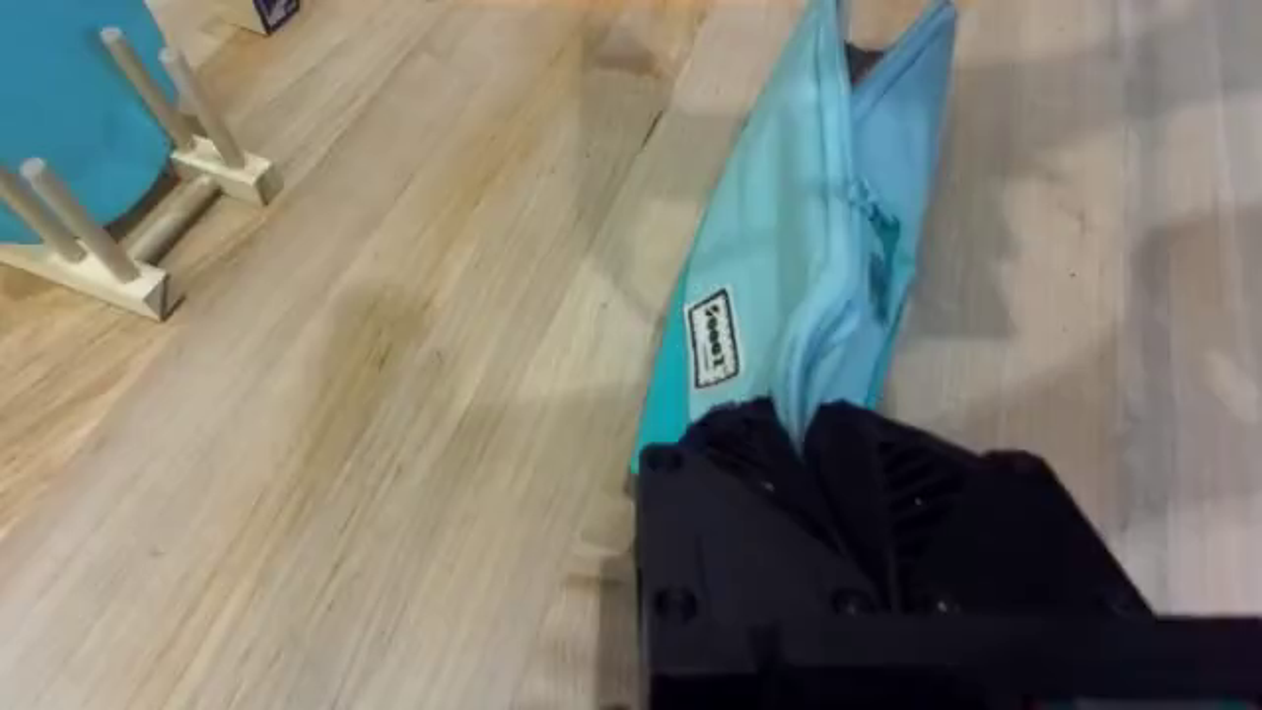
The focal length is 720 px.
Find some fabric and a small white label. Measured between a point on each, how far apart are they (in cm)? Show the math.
Fabric: pixel (791, 292), depth ≈ 20.5 cm
Small white label: pixel (712, 324), depth ≈ 22.3 cm
Gap in the image plane ≈ 2.2 cm
Depth gap = 22.3 - 20.5 = 1.8 cm
Distance = sqrt(gap in the image plane^2 + depth gap^2) = sqrt(2.2^2 + 1.8^2) = 2.8 cm
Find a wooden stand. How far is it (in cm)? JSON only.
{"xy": [75, 257], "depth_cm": 27.6}
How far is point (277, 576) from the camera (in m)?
0.240
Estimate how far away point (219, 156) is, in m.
0.309
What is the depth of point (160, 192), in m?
0.315
